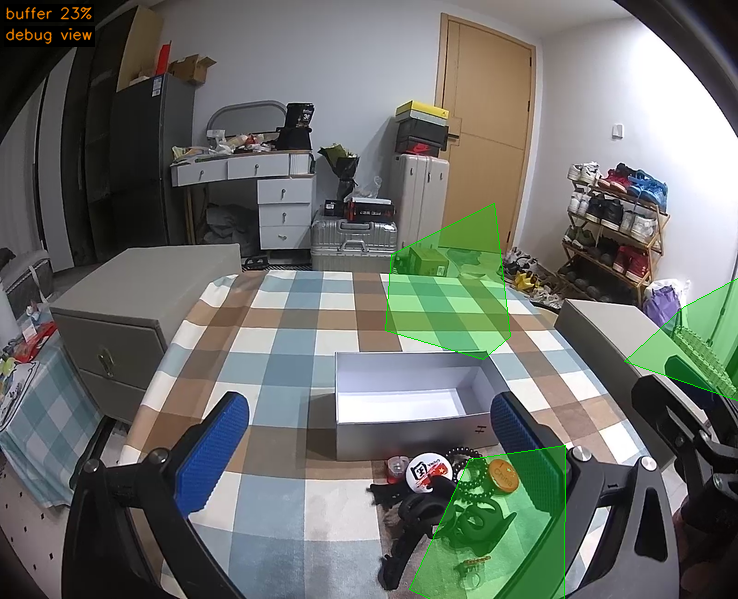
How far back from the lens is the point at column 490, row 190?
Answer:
Approx. 2071mm
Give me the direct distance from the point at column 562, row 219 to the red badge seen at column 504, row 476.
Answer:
Approx. 2187mm
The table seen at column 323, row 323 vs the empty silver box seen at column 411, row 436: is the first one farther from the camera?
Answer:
Yes
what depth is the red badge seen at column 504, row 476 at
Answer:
Approx. 226mm
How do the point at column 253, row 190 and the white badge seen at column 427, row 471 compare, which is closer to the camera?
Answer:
The white badge seen at column 427, row 471
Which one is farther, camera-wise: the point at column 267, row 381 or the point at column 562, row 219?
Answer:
The point at column 562, row 219
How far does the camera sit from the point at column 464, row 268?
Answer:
Approx. 1938mm
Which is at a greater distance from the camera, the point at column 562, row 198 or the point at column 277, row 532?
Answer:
The point at column 562, row 198
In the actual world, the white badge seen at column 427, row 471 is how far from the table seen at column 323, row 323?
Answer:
Approx. 295mm
